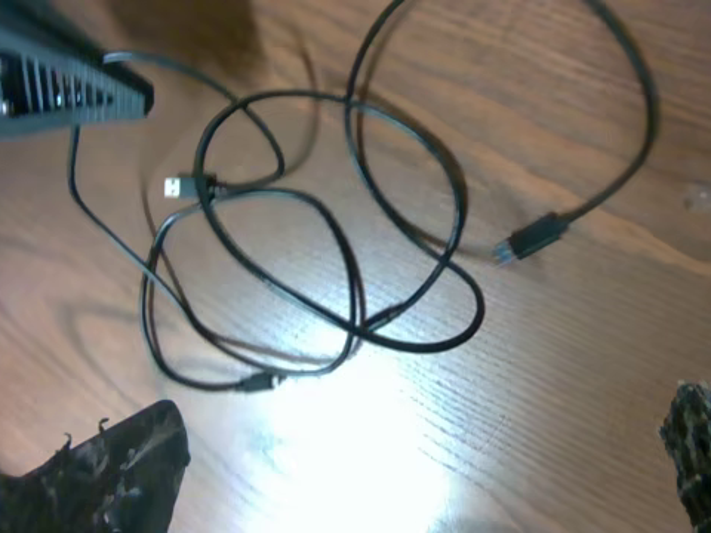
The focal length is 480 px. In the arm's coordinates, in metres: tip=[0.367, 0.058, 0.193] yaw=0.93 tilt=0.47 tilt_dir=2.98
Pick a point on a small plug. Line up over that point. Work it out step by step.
Small plug: pixel (542, 231)
Where the gripper would land: (488, 316)
Offset right in the picture ≈ 0.032 m
Offset up in the picture ≈ 0.051 m
Picture right, in the arm's axes = (cos(yaw), sin(yaw)) = (cos(0.93), sin(0.93)) = (0.598, 0.802)
Picture up, in the arm's axes = (-sin(yaw), cos(yaw)) = (-0.802, 0.598)
Move = offset right × picture right + offset up × picture up = 0.032 × (0.598, 0.802) + 0.051 × (-0.802, 0.598) = (-0.022, 0.056) m
New position = tip + move = (0.367, 0.058) + (-0.022, 0.056) = (0.345, 0.114) m
Distance to move = √((-0.022)² + 0.056²) = 0.060 m
Lined up to begin with (within 0.02 m)? 0.060 ≥ 0.02, so no
